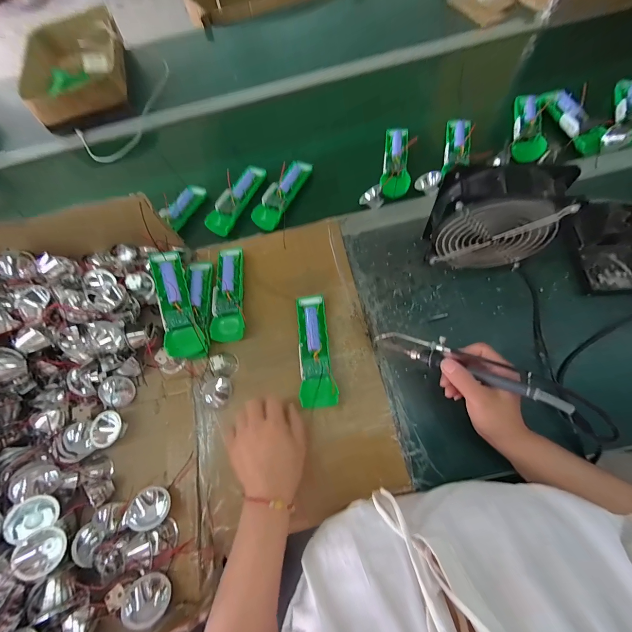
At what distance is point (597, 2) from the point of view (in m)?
0.558

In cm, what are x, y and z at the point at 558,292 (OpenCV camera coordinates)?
(35.2, -3.3, 41.4)

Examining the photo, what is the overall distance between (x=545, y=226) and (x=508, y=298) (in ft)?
0.388

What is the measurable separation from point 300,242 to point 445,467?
0.386 meters

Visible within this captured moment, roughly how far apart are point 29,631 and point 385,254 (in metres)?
0.593

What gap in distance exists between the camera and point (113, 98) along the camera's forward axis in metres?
0.592

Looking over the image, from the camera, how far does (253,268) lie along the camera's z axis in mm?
464

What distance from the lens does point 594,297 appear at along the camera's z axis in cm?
40.1

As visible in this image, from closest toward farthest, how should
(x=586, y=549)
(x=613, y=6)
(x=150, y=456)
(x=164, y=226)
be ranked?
(x=586, y=549), (x=150, y=456), (x=164, y=226), (x=613, y=6)

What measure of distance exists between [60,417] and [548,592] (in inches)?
19.91

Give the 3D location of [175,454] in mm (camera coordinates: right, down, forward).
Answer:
(-184, 182, 375)

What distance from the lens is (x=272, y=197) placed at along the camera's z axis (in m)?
0.514

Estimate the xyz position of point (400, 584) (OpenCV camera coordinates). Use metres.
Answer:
(0.058, 0.186, 0.198)

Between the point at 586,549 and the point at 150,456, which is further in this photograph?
the point at 150,456

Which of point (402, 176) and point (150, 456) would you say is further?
point (402, 176)

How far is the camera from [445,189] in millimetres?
364

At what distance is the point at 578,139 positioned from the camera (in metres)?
0.464

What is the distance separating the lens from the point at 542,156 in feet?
1.544

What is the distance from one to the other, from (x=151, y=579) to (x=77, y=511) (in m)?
0.136

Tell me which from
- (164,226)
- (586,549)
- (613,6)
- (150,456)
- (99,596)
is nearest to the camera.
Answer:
(586,549)

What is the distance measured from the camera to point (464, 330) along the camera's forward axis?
41.5 cm

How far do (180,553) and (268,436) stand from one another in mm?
164
